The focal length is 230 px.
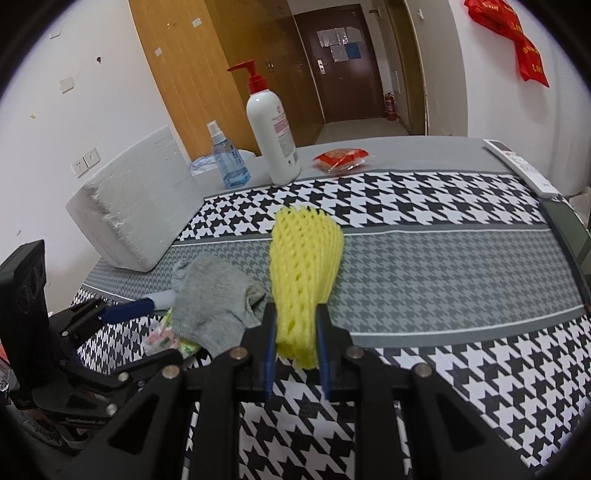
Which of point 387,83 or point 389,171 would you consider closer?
point 389,171

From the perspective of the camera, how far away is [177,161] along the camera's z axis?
0.31 metres

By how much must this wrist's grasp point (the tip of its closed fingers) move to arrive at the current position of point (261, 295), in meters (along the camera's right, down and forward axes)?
(-0.030, 0.001, 0.062)

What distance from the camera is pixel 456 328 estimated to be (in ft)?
0.40

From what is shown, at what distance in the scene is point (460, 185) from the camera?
0.743ft

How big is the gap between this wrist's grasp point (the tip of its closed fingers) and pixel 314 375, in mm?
48

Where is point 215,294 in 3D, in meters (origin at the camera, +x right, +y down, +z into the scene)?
(-0.069, 0.037, 0.186)

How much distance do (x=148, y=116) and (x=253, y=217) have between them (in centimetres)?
148.2

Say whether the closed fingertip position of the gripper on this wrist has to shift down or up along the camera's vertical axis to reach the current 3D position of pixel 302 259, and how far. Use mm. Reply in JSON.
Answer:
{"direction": "up", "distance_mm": 32}

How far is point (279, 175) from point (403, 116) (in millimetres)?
3021

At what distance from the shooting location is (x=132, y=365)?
0.11 m

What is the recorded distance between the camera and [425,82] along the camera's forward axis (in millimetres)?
1213

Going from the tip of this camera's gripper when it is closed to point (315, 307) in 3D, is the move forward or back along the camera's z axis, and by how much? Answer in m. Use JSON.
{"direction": "back", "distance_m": 0.021}

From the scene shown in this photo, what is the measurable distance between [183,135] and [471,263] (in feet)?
5.88

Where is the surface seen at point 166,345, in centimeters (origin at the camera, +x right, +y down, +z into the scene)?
(-10.6, 7.7, 15.2)

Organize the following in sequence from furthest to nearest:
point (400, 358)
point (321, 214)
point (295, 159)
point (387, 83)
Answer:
point (387, 83), point (295, 159), point (321, 214), point (400, 358)

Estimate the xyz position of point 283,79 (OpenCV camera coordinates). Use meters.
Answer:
(-0.123, -1.666, 1.722)

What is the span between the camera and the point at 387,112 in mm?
2794

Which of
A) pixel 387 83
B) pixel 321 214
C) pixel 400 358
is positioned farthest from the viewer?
pixel 387 83

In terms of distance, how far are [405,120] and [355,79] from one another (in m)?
1.12

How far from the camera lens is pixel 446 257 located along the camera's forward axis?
0.545 ft

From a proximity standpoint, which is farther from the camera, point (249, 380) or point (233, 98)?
point (233, 98)

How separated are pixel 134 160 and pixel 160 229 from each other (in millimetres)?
111

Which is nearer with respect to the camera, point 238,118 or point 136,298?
point 136,298

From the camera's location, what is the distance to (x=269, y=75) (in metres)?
1.45

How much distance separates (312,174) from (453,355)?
0.31 meters

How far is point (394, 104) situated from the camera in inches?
103.72
